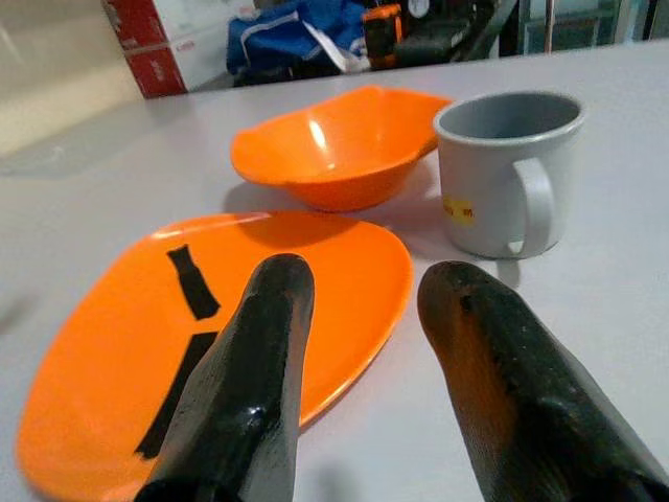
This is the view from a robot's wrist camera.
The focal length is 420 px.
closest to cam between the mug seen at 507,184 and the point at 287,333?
The point at 287,333 is nearer.

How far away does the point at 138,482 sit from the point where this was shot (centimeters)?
17.6 cm, roughly.

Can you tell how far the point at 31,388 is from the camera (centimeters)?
It's roughly 23.1 cm from the lens.

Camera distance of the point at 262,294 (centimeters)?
It's roughly 7.9 cm from the lens.

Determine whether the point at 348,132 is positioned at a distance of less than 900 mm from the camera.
yes

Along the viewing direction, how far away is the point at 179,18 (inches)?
The camera is 35.3 in from the point at 179,18.

